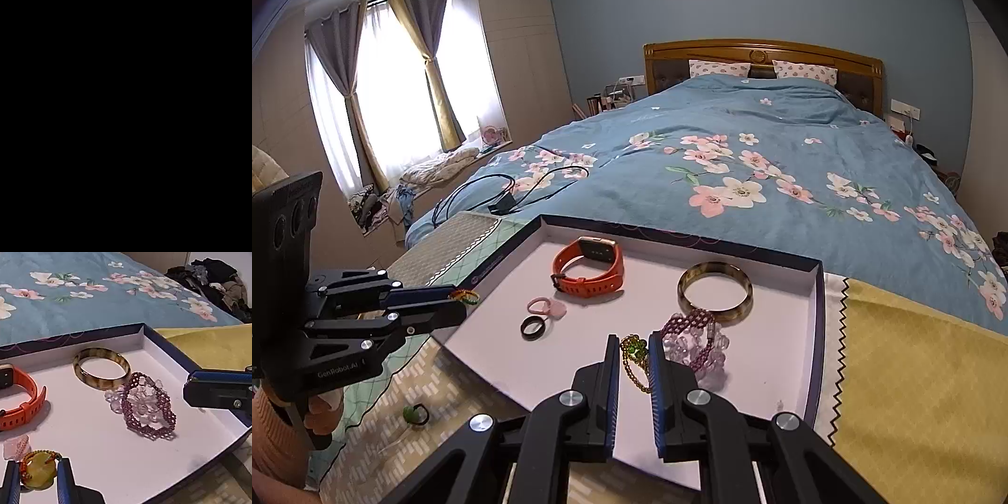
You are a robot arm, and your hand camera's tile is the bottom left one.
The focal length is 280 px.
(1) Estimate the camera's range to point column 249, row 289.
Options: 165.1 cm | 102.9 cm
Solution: 165.1 cm
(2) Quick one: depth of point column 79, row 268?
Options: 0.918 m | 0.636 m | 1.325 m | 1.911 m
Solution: 0.918 m
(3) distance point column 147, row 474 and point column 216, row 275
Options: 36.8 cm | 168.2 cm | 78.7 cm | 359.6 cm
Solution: 168.2 cm
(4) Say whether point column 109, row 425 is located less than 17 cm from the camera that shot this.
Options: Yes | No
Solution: No
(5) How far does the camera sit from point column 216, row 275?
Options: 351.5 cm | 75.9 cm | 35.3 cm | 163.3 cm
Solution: 163.3 cm
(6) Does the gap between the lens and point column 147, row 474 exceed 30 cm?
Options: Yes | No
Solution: No
